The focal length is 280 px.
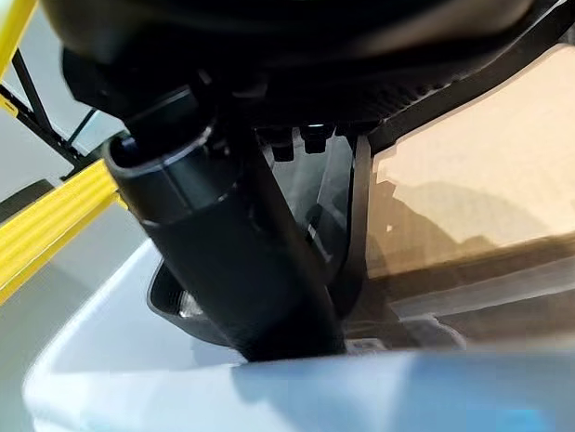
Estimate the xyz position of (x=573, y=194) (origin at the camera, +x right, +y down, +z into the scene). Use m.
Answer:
(0.122, -0.009, 0.117)

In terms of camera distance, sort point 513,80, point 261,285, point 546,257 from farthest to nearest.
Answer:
point 513,80, point 546,257, point 261,285

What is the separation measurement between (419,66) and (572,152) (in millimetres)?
126

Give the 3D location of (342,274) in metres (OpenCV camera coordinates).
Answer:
(0.023, 0.025, 0.118)

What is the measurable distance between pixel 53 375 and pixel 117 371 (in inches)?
1.41

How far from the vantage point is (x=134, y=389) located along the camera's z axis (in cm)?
10.1

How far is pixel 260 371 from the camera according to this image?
0.076 meters

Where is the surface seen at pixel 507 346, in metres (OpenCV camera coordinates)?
(0.094, 0.055, 0.116)

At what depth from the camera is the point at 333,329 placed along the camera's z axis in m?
0.089

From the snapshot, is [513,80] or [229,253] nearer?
[229,253]

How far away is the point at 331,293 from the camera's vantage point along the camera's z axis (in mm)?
113

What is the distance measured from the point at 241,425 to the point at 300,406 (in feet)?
0.061

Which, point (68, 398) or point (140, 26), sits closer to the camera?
point (140, 26)

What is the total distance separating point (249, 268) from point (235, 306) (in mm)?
12

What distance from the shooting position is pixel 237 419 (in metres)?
0.073

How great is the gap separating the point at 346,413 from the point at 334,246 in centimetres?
7.1

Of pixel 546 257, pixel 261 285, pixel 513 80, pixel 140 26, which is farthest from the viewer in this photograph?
pixel 513 80

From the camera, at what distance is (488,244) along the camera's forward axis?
0.409 ft

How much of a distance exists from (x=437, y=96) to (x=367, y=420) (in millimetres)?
235

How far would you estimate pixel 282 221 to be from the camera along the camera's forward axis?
70mm

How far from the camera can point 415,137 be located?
224 mm

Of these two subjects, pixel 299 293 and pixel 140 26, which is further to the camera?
pixel 299 293

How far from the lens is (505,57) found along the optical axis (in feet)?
0.674
